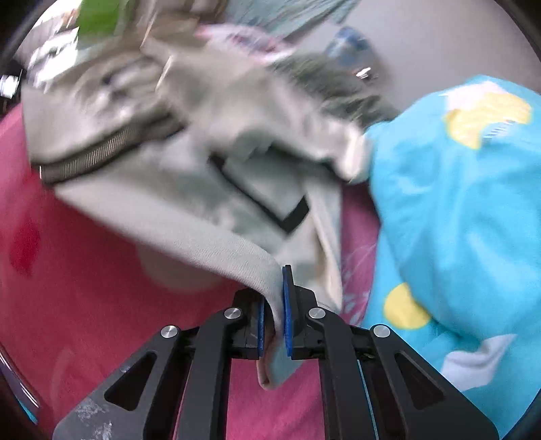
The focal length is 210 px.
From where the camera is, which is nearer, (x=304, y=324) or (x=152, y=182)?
(x=304, y=324)

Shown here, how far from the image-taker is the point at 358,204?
0.285 m

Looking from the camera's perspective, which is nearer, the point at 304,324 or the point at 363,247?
the point at 304,324

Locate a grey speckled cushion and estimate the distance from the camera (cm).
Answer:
(325,78), 36.3 cm

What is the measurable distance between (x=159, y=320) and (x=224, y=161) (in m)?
0.166

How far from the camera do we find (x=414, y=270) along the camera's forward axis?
0.560ft

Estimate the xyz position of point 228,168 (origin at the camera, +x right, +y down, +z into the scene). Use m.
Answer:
(-0.046, -0.057, 0.208)

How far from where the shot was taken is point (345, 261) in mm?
232

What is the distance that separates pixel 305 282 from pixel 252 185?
0.113 metres

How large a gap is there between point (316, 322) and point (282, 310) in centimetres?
2.1

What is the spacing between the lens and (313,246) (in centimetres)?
21.2

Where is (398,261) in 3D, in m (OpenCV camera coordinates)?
(0.139, 0.044, 0.197)

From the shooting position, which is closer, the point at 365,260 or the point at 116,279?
the point at 116,279

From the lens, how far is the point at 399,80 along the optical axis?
3.554 ft

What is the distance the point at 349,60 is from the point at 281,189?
5.031 ft

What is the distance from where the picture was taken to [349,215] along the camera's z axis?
27.0cm

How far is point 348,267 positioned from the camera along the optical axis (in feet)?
0.751

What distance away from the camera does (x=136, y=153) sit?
166 mm
